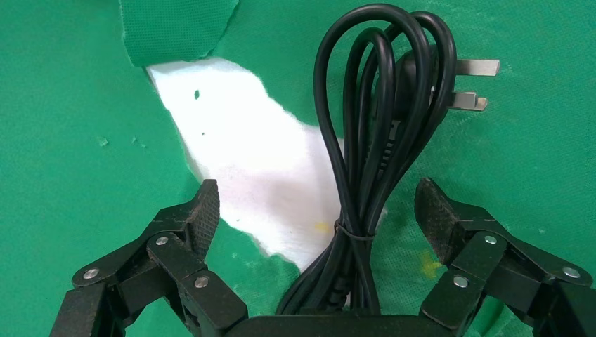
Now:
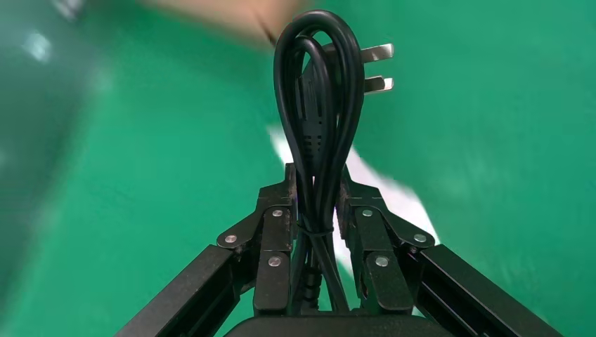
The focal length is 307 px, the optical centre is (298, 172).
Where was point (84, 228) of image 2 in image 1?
out of view
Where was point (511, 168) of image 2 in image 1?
hidden
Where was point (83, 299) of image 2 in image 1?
out of view
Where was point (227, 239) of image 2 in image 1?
on the gripper
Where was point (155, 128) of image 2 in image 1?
out of view
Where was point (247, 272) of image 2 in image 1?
on the gripper
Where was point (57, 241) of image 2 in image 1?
out of view
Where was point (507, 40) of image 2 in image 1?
out of view
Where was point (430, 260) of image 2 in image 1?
on the gripper
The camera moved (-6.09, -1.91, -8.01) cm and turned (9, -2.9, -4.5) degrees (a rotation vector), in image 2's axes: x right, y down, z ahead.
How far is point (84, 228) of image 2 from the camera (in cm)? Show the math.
Same point in image 1: out of view, so can't triangulate
Estimated depth ≈ 30.6 cm
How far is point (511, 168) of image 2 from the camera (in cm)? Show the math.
Same point in image 1: hidden, so can't triangulate
Estimated depth ≈ 22.8 cm
